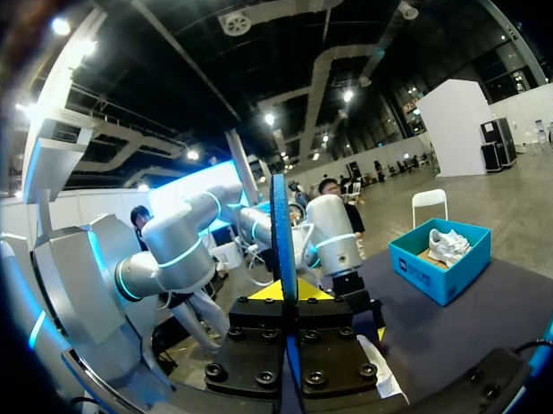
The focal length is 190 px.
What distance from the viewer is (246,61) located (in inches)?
145.10

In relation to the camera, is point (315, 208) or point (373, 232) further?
point (373, 232)

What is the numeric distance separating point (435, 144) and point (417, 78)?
2632 mm

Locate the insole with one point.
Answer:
(280, 233)

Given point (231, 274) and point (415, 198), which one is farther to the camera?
point (231, 274)

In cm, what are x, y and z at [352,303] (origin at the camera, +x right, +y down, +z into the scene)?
(15.6, 20.4, 33.3)

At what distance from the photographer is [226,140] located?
6.243 metres

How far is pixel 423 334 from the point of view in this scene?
31.0 centimetres

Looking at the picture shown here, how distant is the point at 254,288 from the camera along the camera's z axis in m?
3.043

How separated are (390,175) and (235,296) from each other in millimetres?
7071

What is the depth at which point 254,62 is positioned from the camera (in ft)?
12.573

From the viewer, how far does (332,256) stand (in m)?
0.382

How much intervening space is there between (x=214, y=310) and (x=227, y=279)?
8.190 feet

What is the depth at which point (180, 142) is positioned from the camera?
545.3 centimetres

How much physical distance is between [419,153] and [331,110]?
160.38 inches

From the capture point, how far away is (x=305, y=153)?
712.2cm

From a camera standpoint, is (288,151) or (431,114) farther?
(288,151)

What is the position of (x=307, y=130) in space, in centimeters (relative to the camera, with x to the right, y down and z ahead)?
(120.8, -306.4, 702.0)
